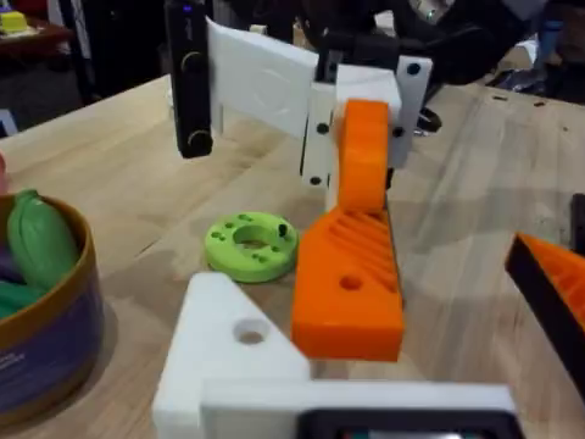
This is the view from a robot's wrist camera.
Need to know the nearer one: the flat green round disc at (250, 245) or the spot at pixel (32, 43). The flat green round disc at (250, 245), by the look of it.
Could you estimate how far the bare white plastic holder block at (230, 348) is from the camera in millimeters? About 131 mm from the camera.
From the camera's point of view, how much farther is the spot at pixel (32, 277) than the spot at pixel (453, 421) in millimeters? The spot at pixel (32, 277) sits 172 mm further back.
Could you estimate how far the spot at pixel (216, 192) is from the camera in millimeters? Somewhere near 522 mm.
